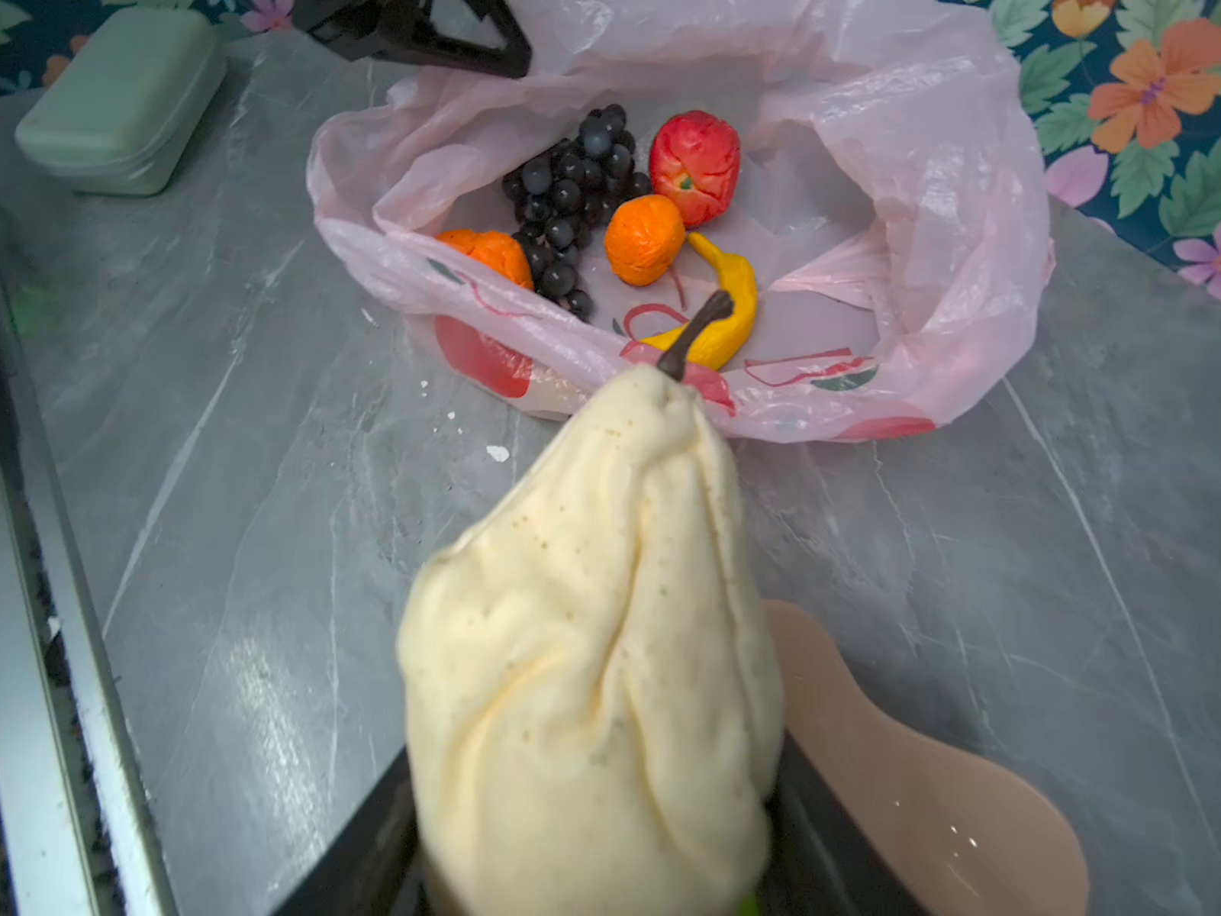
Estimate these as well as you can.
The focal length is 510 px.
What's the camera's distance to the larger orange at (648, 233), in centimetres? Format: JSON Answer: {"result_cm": 31.8}
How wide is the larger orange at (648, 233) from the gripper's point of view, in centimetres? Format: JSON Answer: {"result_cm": 4.6}
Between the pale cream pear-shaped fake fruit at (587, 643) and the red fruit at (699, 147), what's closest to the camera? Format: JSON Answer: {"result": "pale cream pear-shaped fake fruit"}
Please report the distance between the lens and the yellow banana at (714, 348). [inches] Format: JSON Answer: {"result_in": 11.9}
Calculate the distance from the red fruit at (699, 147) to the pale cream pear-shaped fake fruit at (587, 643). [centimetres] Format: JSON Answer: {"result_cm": 34.9}
